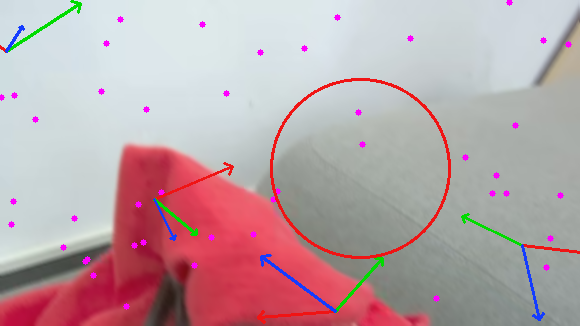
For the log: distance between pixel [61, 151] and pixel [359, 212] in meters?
0.388
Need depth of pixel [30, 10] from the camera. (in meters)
0.455
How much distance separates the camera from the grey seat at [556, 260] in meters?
0.432
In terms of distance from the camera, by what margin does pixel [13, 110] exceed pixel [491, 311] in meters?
0.077
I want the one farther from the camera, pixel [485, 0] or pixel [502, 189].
pixel [485, 0]
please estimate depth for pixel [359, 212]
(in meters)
0.487
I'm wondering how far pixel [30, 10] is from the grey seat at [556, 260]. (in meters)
0.567
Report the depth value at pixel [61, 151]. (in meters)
0.558
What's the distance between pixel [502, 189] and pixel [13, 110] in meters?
0.544
